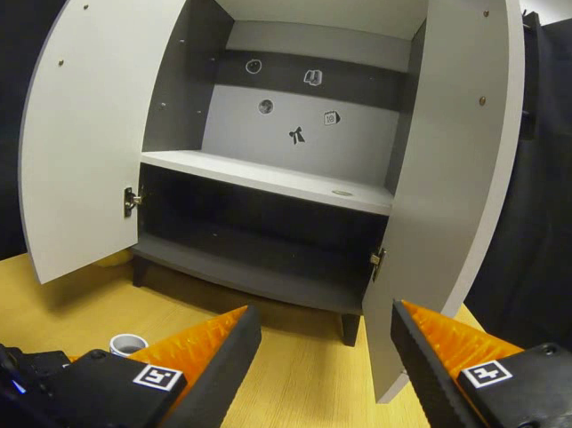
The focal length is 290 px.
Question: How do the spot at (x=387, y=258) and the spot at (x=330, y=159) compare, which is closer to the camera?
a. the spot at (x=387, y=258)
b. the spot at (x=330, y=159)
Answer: a

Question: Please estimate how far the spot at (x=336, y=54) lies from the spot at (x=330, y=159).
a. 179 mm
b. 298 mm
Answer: b

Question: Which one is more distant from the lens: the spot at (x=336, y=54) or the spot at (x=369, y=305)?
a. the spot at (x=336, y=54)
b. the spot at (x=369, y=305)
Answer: a

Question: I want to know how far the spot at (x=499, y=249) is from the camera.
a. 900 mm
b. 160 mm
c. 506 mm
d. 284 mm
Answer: a

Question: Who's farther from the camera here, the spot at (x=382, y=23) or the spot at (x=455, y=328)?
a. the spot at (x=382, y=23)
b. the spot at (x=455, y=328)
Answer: a

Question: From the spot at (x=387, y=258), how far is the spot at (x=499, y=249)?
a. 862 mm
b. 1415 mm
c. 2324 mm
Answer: a

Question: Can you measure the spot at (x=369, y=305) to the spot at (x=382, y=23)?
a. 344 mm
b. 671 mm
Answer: b

